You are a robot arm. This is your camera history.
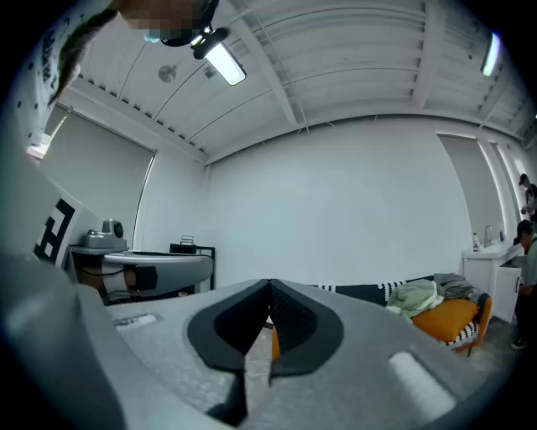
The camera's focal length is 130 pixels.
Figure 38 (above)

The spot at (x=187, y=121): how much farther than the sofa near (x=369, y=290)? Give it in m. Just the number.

0.64

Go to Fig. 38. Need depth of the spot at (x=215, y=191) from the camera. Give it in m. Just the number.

2.16

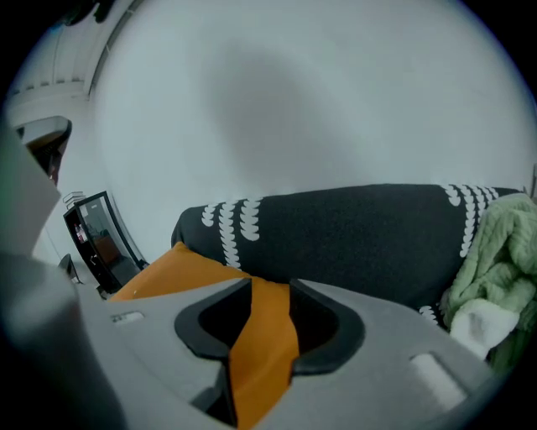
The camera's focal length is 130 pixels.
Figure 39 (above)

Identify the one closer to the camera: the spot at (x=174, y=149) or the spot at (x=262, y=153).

spot at (x=262, y=153)

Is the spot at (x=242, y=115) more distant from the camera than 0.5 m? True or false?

false

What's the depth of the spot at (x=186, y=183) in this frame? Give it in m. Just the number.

0.37

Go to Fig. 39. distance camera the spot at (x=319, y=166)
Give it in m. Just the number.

0.24

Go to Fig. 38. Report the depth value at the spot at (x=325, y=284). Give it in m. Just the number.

1.12

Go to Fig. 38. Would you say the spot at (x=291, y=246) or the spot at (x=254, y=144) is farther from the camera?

spot at (x=254, y=144)

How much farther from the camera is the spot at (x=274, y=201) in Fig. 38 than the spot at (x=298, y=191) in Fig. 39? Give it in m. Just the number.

1.31

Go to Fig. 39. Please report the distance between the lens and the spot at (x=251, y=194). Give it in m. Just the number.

0.32

